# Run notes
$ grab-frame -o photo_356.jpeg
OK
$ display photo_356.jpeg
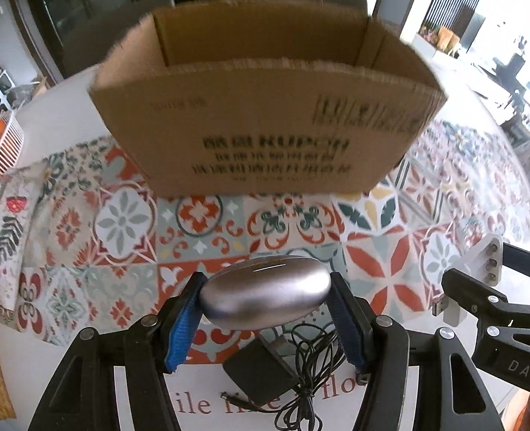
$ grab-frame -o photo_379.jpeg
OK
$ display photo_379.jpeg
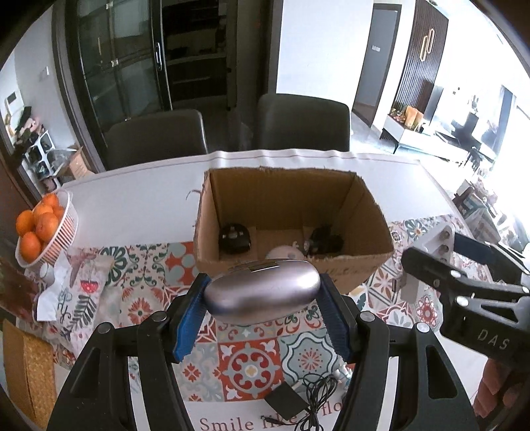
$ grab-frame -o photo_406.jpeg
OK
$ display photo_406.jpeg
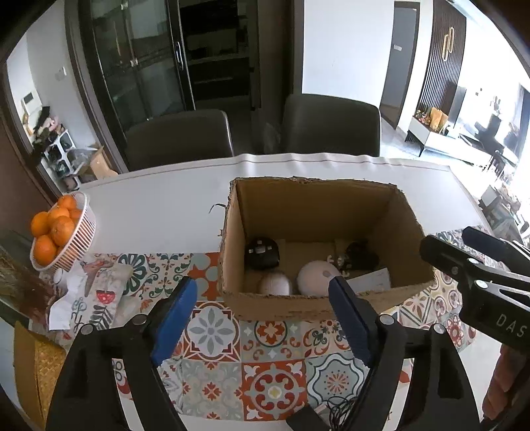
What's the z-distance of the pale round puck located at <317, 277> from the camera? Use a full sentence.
The picture puts the pale round puck located at <317, 277> at a depth of 0.284 m.

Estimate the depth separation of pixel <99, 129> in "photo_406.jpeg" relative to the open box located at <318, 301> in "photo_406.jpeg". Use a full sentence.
Pixel <99, 129> in "photo_406.jpeg" sits deeper in the scene than the open box located at <318, 301> in "photo_406.jpeg", by 0.895 m.

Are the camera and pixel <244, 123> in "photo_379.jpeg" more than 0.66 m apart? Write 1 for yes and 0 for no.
1

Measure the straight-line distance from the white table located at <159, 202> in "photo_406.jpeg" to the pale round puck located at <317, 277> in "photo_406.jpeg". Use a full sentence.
The distance from the white table located at <159, 202> in "photo_406.jpeg" to the pale round puck located at <317, 277> in "photo_406.jpeg" is 0.385 m.

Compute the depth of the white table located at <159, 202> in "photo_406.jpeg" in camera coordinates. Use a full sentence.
Relative to the camera, the white table located at <159, 202> in "photo_406.jpeg" sits at a depth of 0.442 m.

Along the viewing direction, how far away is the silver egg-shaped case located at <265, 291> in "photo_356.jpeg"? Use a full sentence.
Looking through the camera, the silver egg-shaped case located at <265, 291> in "photo_356.jpeg" is about 0.089 m away.

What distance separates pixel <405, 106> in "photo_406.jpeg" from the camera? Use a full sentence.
The z-distance from the camera to pixel <405, 106> in "photo_406.jpeg" is 1.846 m.

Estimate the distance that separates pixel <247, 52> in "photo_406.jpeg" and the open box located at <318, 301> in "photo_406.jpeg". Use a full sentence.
The real-world distance between pixel <247, 52> in "photo_406.jpeg" and the open box located at <318, 301> in "photo_406.jpeg" is approximately 3.146 m.

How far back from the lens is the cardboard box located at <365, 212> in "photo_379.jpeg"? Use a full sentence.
In camera coordinates, the cardboard box located at <365, 212> in "photo_379.jpeg" has a depth of 0.272 m.

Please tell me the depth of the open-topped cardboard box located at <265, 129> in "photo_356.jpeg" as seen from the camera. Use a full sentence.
The open-topped cardboard box located at <265, 129> in "photo_356.jpeg" has a depth from the camera of 0.136 m.

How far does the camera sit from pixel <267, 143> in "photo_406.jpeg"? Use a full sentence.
The camera sees pixel <267, 143> in "photo_406.jpeg" at a depth of 1.560 m.

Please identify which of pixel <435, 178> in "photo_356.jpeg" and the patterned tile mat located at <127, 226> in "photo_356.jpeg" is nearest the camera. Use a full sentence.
Of pixel <435, 178> in "photo_356.jpeg" and the patterned tile mat located at <127, 226> in "photo_356.jpeg", the lower depth value goes to the patterned tile mat located at <127, 226> in "photo_356.jpeg".

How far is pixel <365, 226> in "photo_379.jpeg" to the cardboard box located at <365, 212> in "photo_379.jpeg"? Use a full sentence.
The straight-line distance between pixel <365, 226> in "photo_379.jpeg" and the cardboard box located at <365, 212> in "photo_379.jpeg" is 0.020 m.

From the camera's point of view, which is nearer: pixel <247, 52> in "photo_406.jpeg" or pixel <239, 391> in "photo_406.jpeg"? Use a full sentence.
The nearer to the camera, of pixel <247, 52> in "photo_406.jpeg" and pixel <239, 391> in "photo_406.jpeg", is pixel <239, 391> in "photo_406.jpeg".

